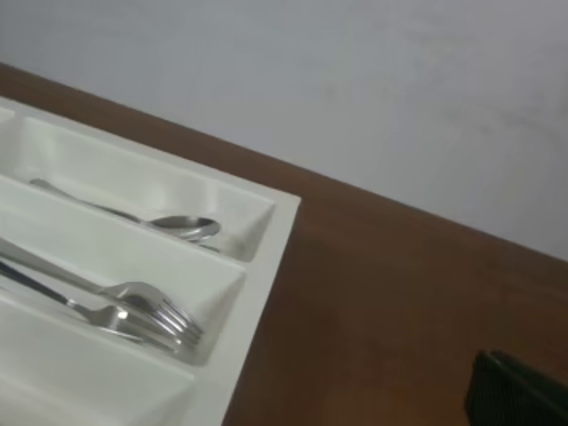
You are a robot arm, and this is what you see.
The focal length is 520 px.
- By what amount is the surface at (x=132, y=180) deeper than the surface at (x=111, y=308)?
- 11.8 centimetres
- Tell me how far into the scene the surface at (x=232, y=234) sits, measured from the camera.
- 43.6 centimetres
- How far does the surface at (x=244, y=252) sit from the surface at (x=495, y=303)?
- 24.4 centimetres
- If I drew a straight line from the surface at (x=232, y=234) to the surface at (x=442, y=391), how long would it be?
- 19.1 centimetres
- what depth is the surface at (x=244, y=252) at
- 41.9 centimetres
